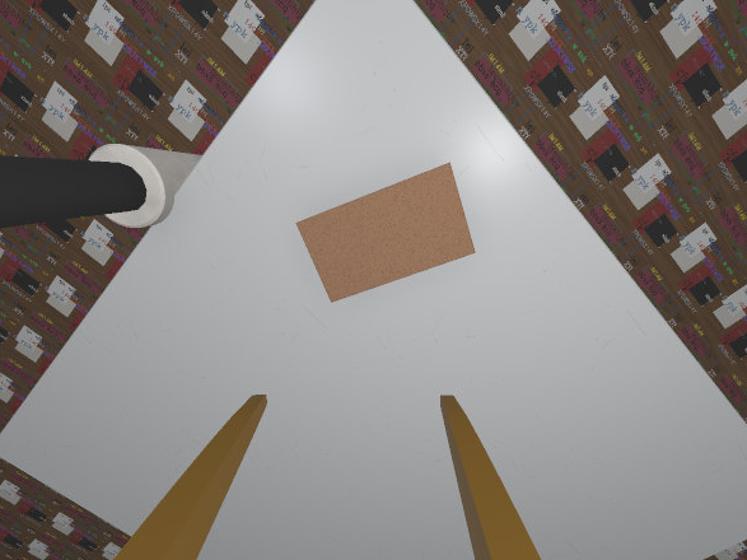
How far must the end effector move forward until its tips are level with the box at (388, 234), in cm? Approx. 25.7 cm.
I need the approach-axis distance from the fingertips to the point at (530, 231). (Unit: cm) Approx. 27.9 cm.
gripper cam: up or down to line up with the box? Up.
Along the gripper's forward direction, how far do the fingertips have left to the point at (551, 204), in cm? Approx. 27.9 cm.
